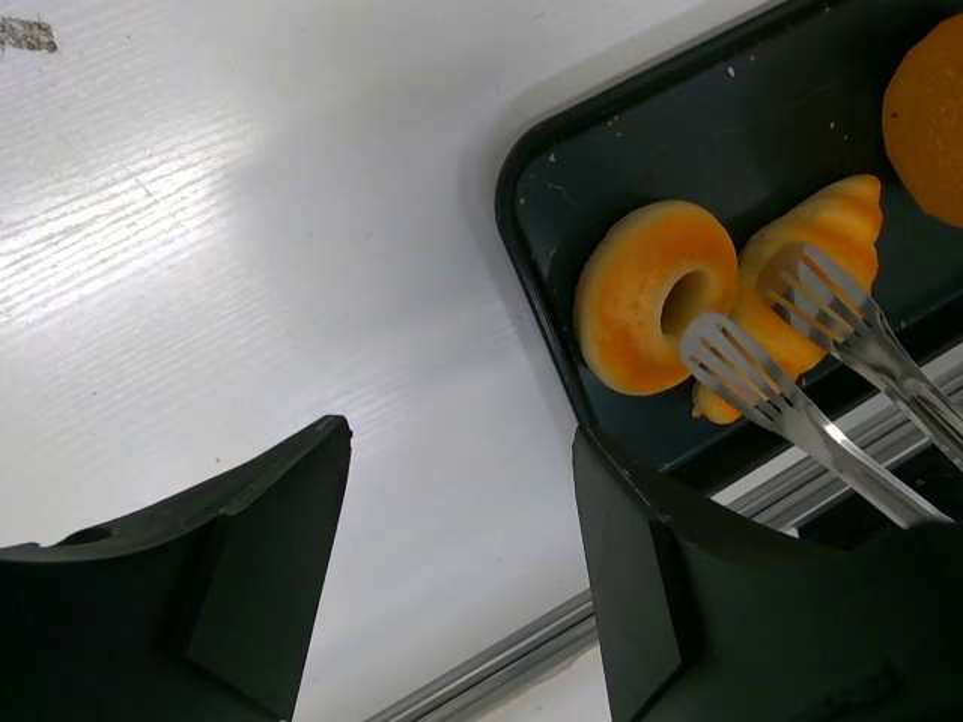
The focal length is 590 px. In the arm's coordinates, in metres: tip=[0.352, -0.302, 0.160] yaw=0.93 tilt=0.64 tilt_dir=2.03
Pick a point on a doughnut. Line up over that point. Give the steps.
Doughnut: at (640, 301)
Spot straight below the gripper: (371, 310)
Gap right in the picture ≈ 0.118 m
Gap up in the picture ≈ 0.006 m
Picture right, in the arm's axes = (cos(yaw), sin(yaw)) = (cos(0.93), sin(0.93)) = (0.598, 0.802)
Picture up, in the arm's axes = (-sin(yaw), cos(yaw)) = (-0.802, 0.598)
Move = gap right × picture right + gap up × picture up = 0.118 × (0.598, 0.802) + 0.006 × (-0.802, 0.598) = (0.066, 0.098) m
New position = tip + move = (0.352, -0.302) + (0.066, 0.098) = (0.418, -0.204) m
Length of the move = √(0.066² + 0.098²) = 0.118 m
Lined up before the move (within 0.02 m)? 0.118 ≥ 0.02, so no
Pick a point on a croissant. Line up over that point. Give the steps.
Croissant: at (843, 226)
Spot straight below the gripper: (371, 310)
Gap right in the picture ≈ 0.240 m
Gap up in the picture ≈ 0.038 m
Picture right, in the arm's axes = (cos(yaw), sin(yaw)) = (cos(0.93), sin(0.93)) = (0.598, 0.802)
Picture up, in the arm's axes = (-sin(yaw), cos(yaw)) = (-0.802, 0.598)
Move = gap right × picture right + gap up × picture up = 0.240 × (0.598, 0.802) + 0.038 × (-0.802, 0.598) = (0.113, 0.215) m
New position = tip + move = (0.352, -0.302) + (0.113, 0.215) = (0.465, -0.087) m
Length of the move = √(0.113² + 0.215²) = 0.243 m
Lined up before the move (within 0.02 m)? 0.243 ≥ 0.02, so no
